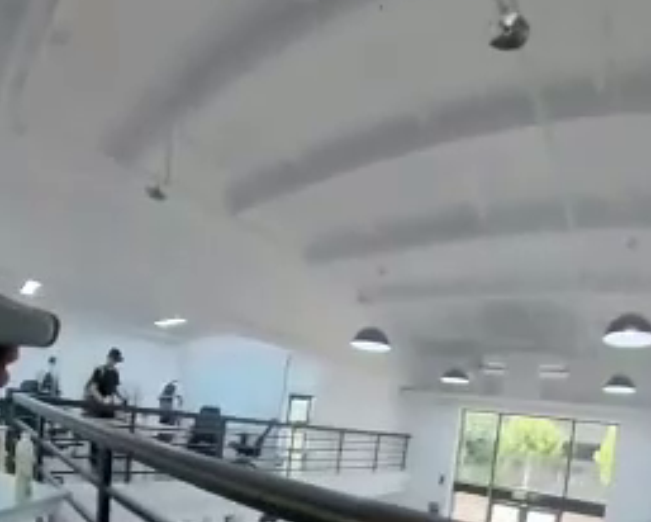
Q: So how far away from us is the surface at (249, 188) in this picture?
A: 4.83 metres
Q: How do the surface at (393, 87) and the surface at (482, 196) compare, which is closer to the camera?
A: The surface at (393, 87)
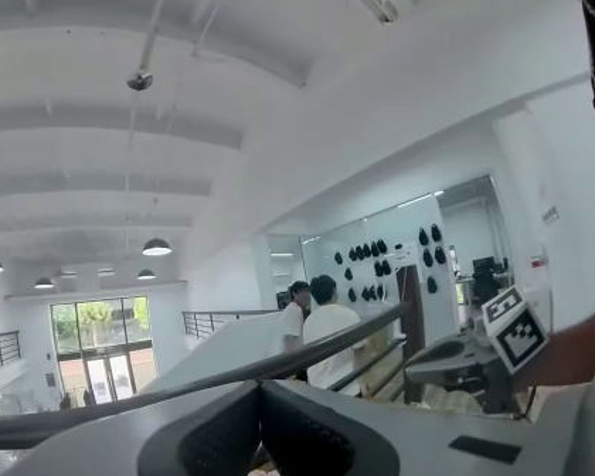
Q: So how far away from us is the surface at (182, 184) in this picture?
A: 3.98 metres
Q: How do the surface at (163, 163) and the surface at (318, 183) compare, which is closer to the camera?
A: The surface at (318, 183)
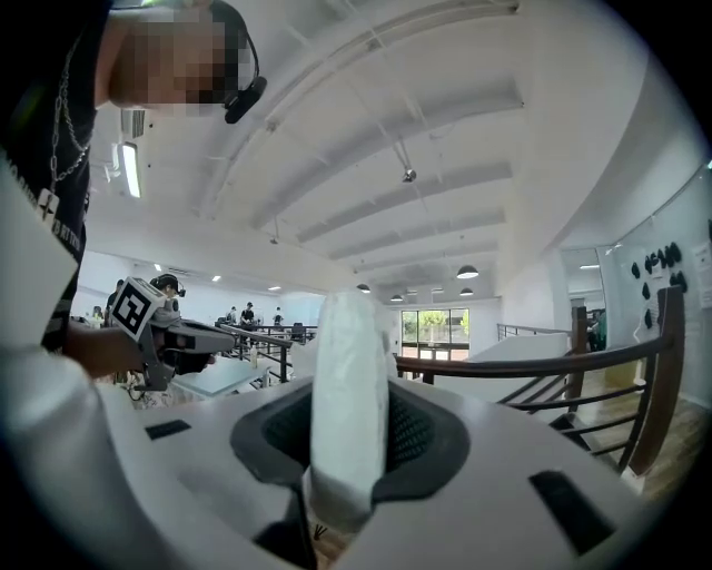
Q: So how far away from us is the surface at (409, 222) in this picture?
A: 4.09 metres
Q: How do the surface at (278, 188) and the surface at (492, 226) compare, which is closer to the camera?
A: The surface at (278, 188)
